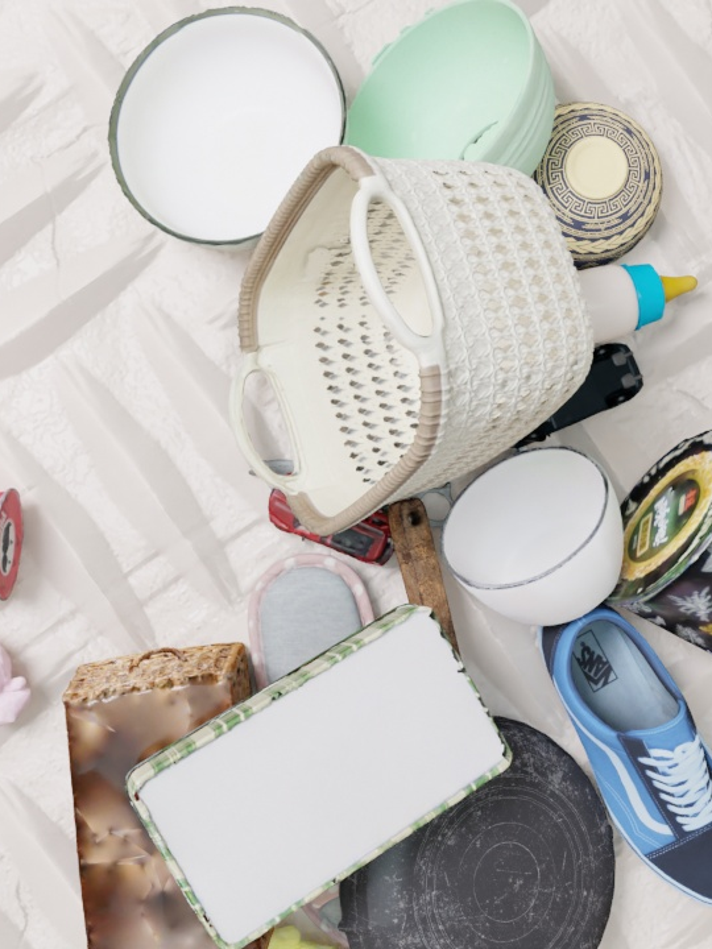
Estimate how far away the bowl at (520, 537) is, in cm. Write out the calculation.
Opposite edges: (441, 537), (623, 537)
True span: about 11.6 cm
Span in pixels = 623 - 441 = 182 px
Focal length: about 1210 px
Depth = focal length * true span / span in pixels = 1210 * 11.6 / 182 = 77.1 cm
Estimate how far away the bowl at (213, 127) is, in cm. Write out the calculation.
Opposite edges: (225, 7), (225, 246)
True span: about 15.4 cm
Span in pixels = 246 - 7 = 239 px
Depth = focal length * true span / span in pixels = 1210 * 15.4 / 239 = 78.0 cm
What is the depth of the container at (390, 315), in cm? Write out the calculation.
Opposite edges: (338, 145), (338, 532)
True span: about 22.7 cm
Span in pixels = 532 - 145 = 387 px
Depth = focal length * true span / span in pixels = 1210 * 22.7 / 387 = 71.0 cm
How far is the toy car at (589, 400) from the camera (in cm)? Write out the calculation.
Opposite edges: (516, 444), (642, 386)
True span: about 9.4 cm
Span in pixels = sqrt((642 - 516)^2 + (444 - 386)^2) = 139 px
Depth = focal length * true span / span in pixels = 1210 * 9.4 / 139 = 81.8 cm
